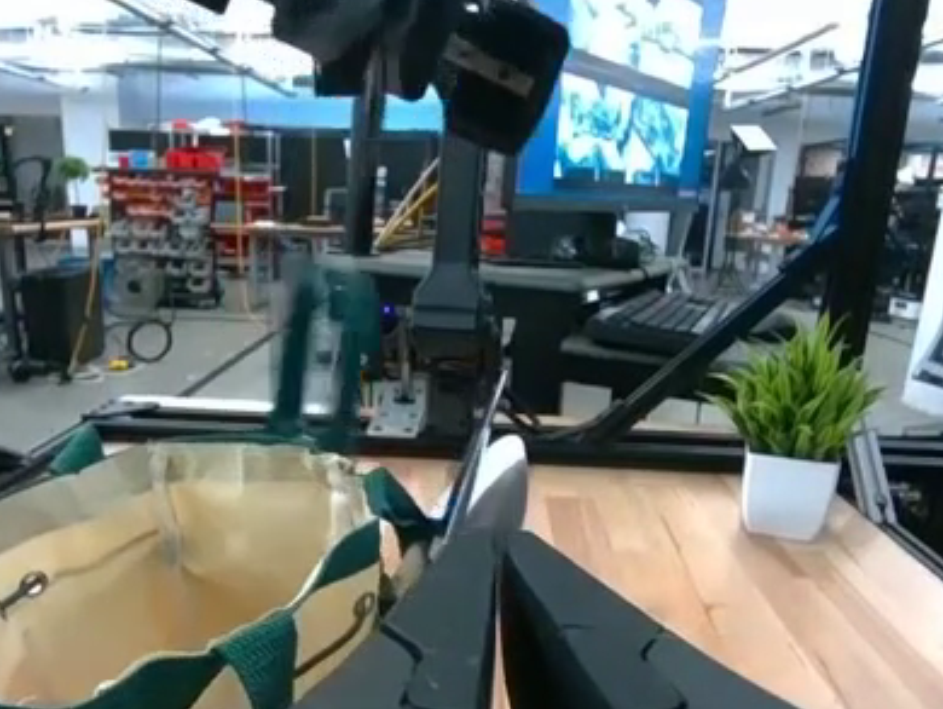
Prompt: Versus the bag at (153, 591), is the white pot at (787, 487) further right or further left in the image?
Response: Right.

Prompt: Along the camera's depth axis, is the white pot at (787, 487) farther or closer than the bag at (153, 591)?
Response: Farther.

Prompt: Is the white pot at (787, 487) wider than 10 centimeters in width?
Response: No.

